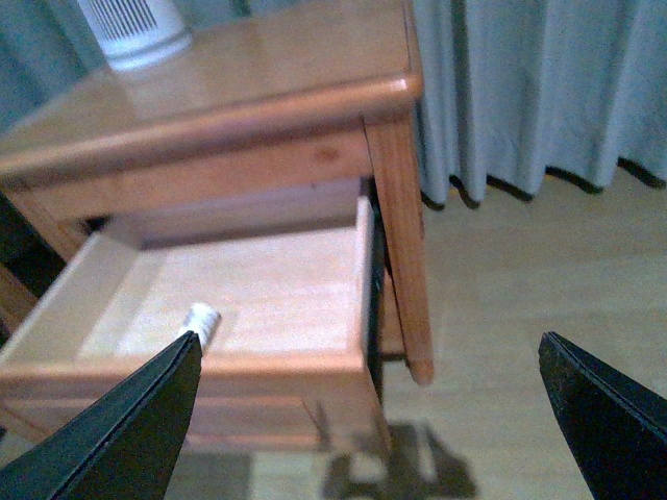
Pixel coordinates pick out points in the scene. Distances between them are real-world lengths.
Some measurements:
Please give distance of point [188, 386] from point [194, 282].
roughly 45.1cm
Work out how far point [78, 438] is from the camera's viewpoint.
roughly 6.5cm
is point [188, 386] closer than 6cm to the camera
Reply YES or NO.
NO
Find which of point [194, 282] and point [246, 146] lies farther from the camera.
point [194, 282]
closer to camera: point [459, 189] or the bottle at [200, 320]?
the bottle at [200, 320]
